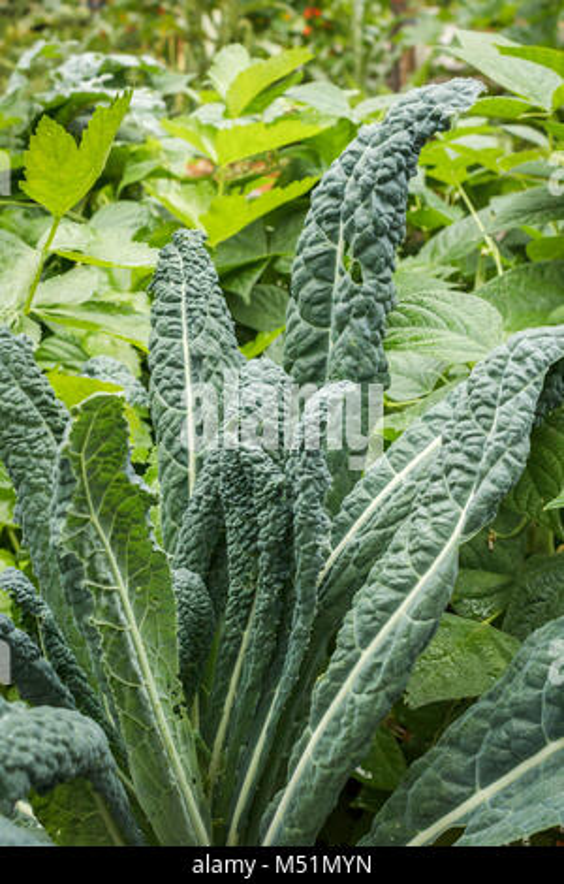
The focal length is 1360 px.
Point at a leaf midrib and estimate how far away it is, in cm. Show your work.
Pixel: (143, 666)
Edge pixels: (91, 426), (203, 843)
Span in the image = sqrt((203 - 91)^2 + (843 - 426)^2) = 432 px
Real span ≈ 28.1 cm
Distance from the camera = focal length * real span / span in the image = 1360 * 28.1 / 432 = 88.5 cm
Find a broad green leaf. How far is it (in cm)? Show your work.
Pixel: (130, 615)
Edge pixels: (85, 401), (183, 841)
Span in the image = sqrt((183 - 85)^2 + (841 - 401)^2) = 451 px
Real span ≈ 28.9 cm
Distance from the camera = focal length * real span / span in the image = 1360 * 28.9 / 451 = 87.1 cm
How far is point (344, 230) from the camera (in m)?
1.00
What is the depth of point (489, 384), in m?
0.91
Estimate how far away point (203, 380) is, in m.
1.04
